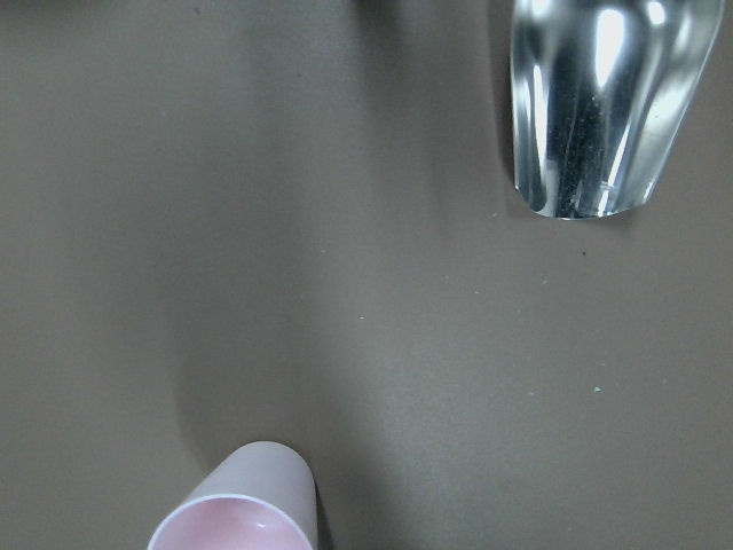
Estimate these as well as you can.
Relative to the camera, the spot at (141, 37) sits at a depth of 288 millimetres.
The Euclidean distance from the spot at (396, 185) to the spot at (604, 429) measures 187 millimetres.
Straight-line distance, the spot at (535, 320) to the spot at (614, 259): 56 millimetres.
